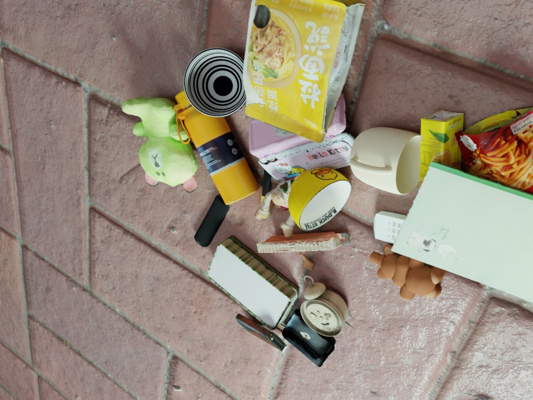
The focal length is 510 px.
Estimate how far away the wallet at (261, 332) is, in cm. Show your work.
Opposite edges: (235, 316), (285, 346)
Real size across the view ≈ 13.0 cm
Size in pixels = √((285 - 235)² + (346 - 316)²) = 58 px
Distance from the camera = focal length · real size / size in pixels = 510 · 13.0 / 58 = 114.3 cm
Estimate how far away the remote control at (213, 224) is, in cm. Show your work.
Opposite edges: (223, 200), (199, 245)
Real size across the view ≈ 11.1 cm
Size in pixels = √((223 - 199)² + (245 - 200)²) = 51 px
Distance from the camera = focal length · real size / size in pixels = 510 · 11.1 / 51 = 111.0 cm
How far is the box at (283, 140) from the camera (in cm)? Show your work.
Opposite edges: (248, 141), (345, 114)
Real size across the view ≈ 17.6 cm
Size in pixels = √((345 - 248)² + (141 - 114)²) = 101 px
Distance from the camera = focal length · real size / size in pixels = 510 · 17.6 / 101 = 88.9 cm
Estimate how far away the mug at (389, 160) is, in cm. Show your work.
Opposite edges: (349, 161), (419, 161)
Real size across the view ≈ 10.9 cm
Size in pixels = 419 - 349 = 70 px
Distance from the camera = focal length · real size / size in pixels = 510 · 10.9 / 70 = 79.4 cm
